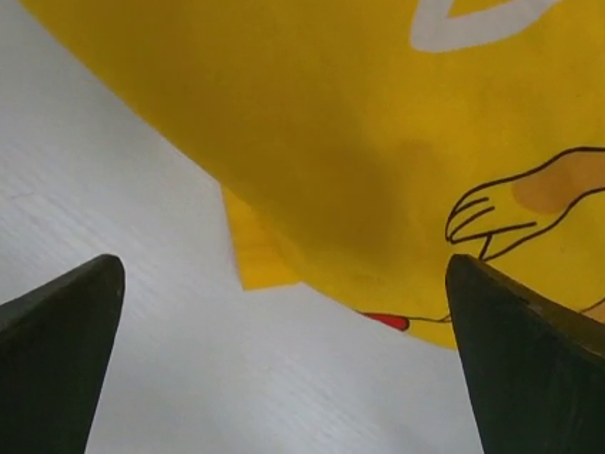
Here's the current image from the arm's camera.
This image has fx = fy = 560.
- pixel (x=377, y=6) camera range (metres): 0.171
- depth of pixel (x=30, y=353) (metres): 0.099
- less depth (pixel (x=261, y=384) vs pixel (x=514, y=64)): pixel (x=514, y=64)
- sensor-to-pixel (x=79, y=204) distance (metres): 0.196
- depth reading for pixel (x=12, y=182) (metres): 0.189
